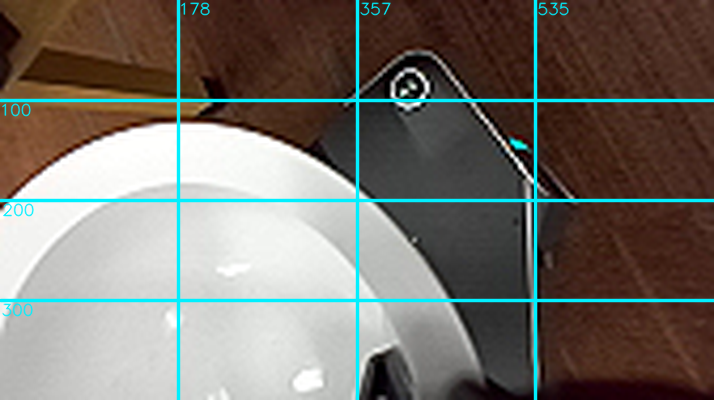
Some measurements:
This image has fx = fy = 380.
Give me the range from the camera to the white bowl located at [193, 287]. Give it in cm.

The camera is 18.0 cm from the white bowl located at [193, 287].

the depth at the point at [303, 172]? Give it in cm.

Looks like 14.0 cm.

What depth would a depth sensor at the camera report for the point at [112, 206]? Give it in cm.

15.3 cm or so.

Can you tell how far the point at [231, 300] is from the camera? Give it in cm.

The depth is 17.9 cm.

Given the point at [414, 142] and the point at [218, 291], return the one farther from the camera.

The more distant is the point at [414, 142].

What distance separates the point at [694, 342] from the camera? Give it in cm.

66.5 cm from the camera.

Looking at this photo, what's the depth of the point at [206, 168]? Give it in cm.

The depth is 14.7 cm.

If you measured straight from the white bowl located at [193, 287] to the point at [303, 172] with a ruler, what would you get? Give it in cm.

~8.6 cm

